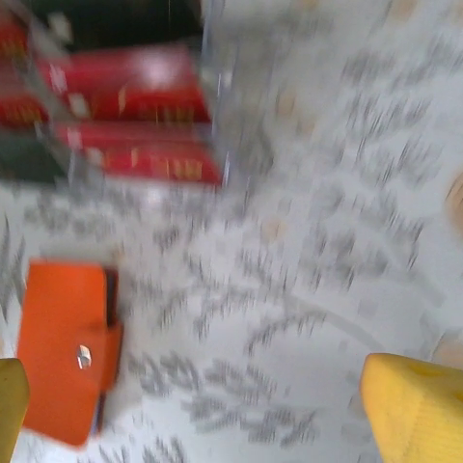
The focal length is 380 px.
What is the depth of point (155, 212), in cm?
22.6
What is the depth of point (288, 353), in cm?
18.0
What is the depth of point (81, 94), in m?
0.188
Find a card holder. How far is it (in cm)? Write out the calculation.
Position in the image: (69, 338)
Edge pixels: (58, 440), (79, 263)
Span in pixels = √((79 − 58)² + (440 − 263)²) = 178 px
Physical span ≈ 10.0 cm
Distance = focal length × physical span ÷ span in pixels = 380 × 10.0 ÷ 178 = 21.3 cm
